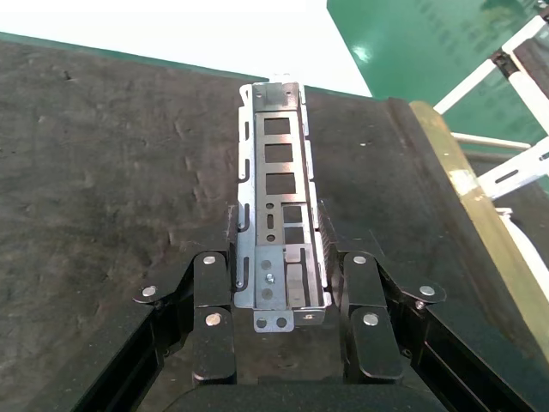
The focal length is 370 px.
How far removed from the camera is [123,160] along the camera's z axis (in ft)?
0.59

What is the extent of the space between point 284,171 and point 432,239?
15.0cm

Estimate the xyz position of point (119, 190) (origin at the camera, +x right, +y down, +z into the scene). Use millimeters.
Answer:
(-72, -7, 170)

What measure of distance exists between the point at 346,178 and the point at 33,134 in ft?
0.60

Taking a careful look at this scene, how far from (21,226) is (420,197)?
25.3 centimetres

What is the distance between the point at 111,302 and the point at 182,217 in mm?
53

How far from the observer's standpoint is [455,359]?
0.304 feet

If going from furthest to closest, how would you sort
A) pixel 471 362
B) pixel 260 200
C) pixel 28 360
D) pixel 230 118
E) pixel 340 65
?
pixel 340 65 > pixel 230 118 > pixel 260 200 > pixel 28 360 > pixel 471 362

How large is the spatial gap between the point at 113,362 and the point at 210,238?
6.0 centimetres

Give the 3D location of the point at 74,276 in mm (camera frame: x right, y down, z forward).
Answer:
(-78, 28, 141)

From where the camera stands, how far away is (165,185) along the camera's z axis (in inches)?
7.21

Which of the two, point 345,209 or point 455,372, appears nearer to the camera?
point 455,372

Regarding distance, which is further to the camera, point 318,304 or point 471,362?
point 318,304

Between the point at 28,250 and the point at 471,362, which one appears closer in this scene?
the point at 471,362

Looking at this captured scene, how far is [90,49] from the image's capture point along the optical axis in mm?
205

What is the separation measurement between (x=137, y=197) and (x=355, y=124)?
7.28 inches

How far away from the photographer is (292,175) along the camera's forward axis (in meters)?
0.17

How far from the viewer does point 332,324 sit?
7.58 inches

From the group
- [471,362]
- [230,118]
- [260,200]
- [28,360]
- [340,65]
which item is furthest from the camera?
[340,65]

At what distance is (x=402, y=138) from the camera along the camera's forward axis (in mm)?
313

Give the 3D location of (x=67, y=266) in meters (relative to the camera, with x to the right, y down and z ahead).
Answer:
(-0.081, 0.024, 0.142)

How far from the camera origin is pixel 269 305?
137 mm

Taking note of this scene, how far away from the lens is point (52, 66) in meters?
0.18
